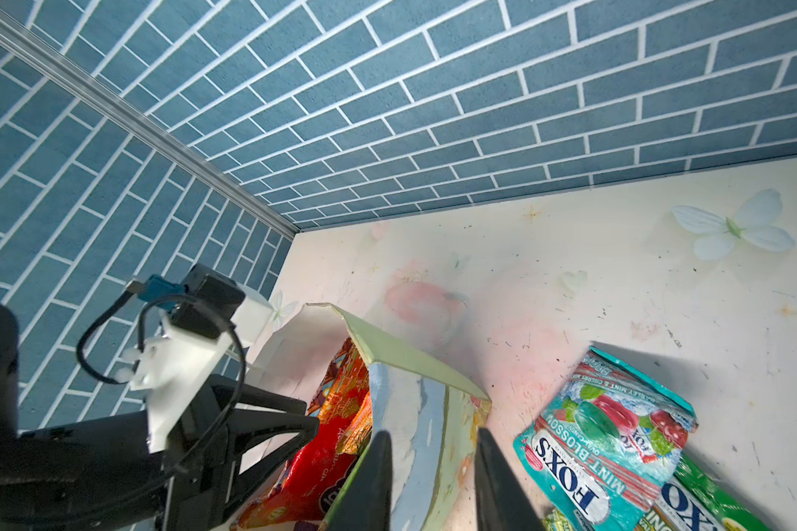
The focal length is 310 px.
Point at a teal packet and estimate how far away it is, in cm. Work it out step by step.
Position in the image: (600, 447)
Endpoints: (556, 506), (658, 383)
Apparent span = sqrt((658 - 556)**2 + (506 - 383)**2) = 160 px
Actual span ~ 16.1 cm
Distance = focal length * actual span / apparent span = 310 * 16.1 / 160 = 31.2 cm
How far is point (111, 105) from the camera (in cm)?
57.7
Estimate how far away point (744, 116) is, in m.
0.36
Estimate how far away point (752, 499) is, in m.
0.29
